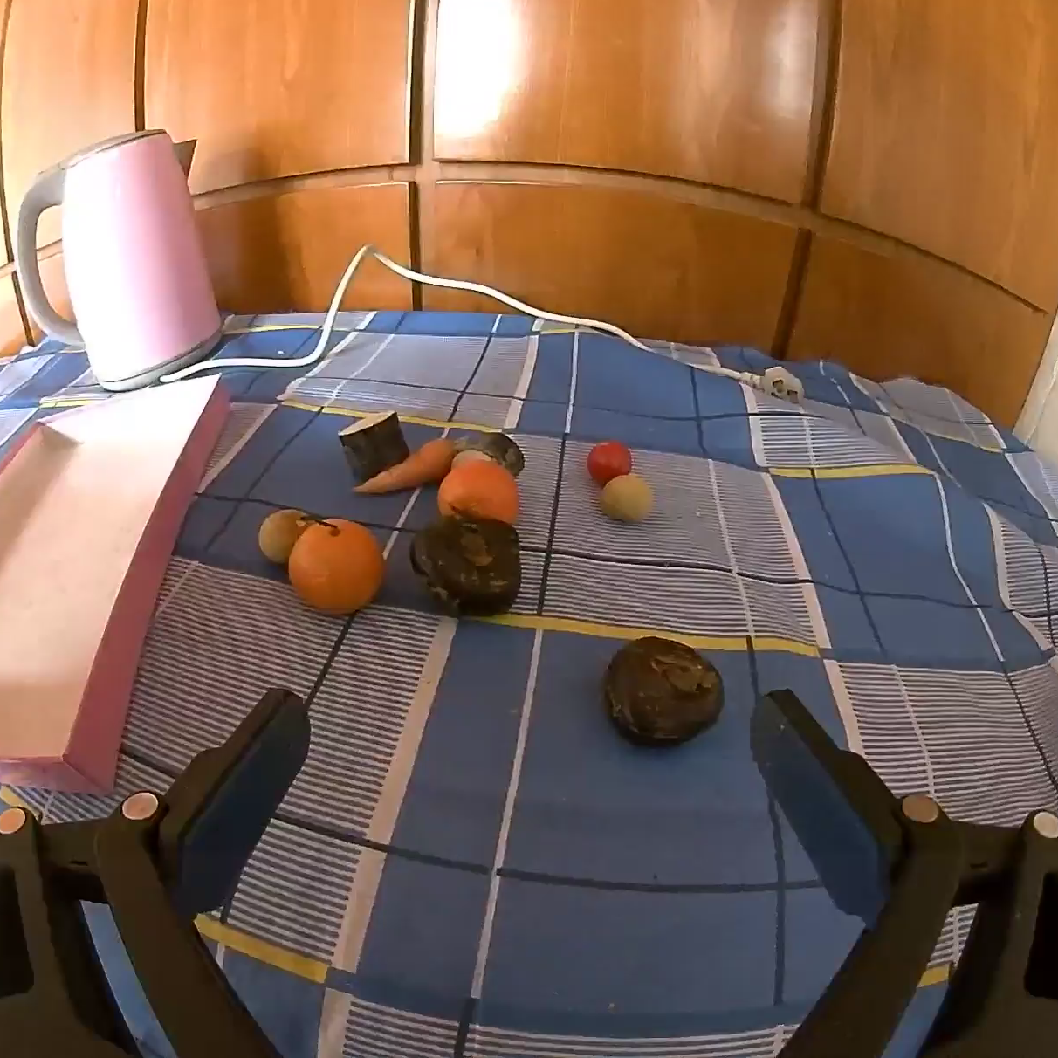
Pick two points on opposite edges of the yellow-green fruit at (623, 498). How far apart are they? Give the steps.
Actual size ≈ 2.8 cm
Edges: (600, 498), (653, 498)
Size in the image = 653 - 600 = 53 px
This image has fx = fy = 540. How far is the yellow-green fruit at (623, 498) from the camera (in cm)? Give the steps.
Distance from the camera = focal length · actual size / size in the image = 540 · 2.8 / 53 = 28.5 cm
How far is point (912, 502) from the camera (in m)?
0.292
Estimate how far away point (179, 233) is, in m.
0.351
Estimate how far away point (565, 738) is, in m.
0.181
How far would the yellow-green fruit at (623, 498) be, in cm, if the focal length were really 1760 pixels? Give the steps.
Distance from the camera = focal length · actual size / size in the image = 1760 · 2.8 / 53 = 93.0 cm
